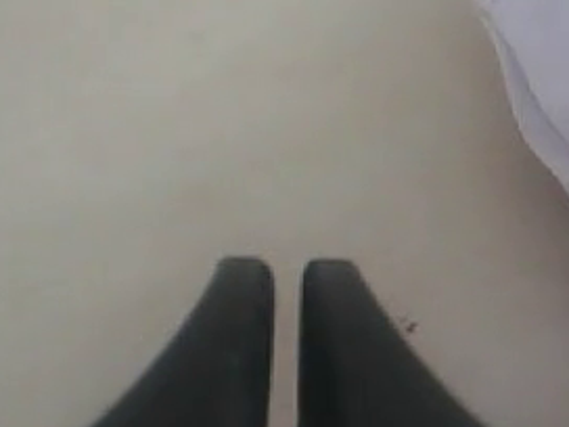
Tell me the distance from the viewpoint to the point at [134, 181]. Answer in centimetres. ~27.9 cm.
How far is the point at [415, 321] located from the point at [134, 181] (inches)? ~3.3 in.
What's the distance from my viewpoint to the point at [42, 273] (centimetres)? ~26.1 cm.
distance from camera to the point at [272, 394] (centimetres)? ~9.7 cm.
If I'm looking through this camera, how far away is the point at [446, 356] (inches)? ~11.0 in.
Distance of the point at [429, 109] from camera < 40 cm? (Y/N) Y.
